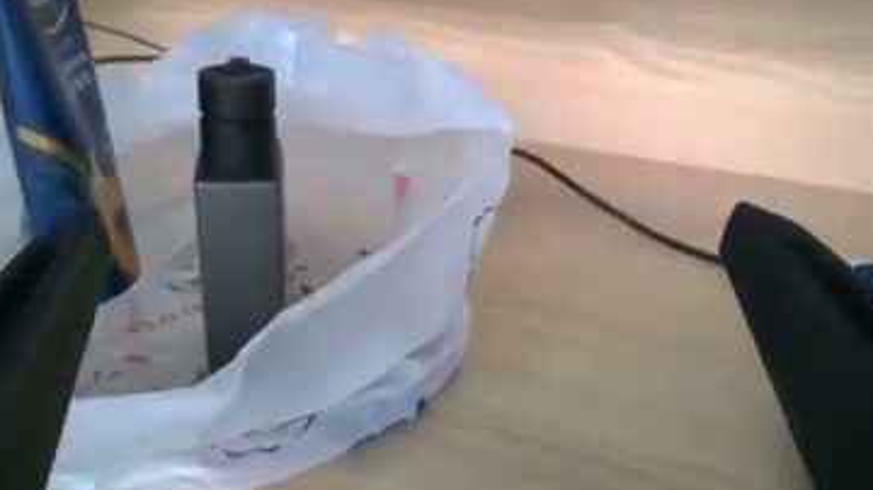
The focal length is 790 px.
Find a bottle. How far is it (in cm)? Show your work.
Location: (238, 217)
Endpoints: (195, 217), (282, 212)
Apparent size = sqrt((282 - 195)^2 + (217 - 212)^2) = 87 px
True size ≈ 2.7 cm
Distance from the camera = focal length * true size / apparent size = 790 * 2.7 / 87 = 24.5 cm
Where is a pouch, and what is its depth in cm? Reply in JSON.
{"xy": [56, 71], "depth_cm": 26.5}
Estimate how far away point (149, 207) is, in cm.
40.5
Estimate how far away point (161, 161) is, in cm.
41.1
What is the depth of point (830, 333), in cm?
9.5
